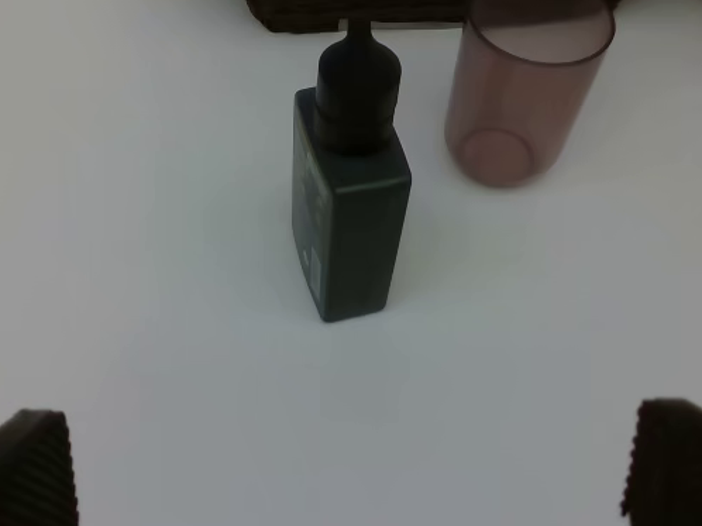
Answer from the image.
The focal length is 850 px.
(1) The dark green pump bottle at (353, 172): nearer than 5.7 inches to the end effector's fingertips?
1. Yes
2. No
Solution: 2
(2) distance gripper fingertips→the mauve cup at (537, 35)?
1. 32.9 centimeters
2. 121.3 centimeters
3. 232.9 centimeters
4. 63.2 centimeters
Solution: 1
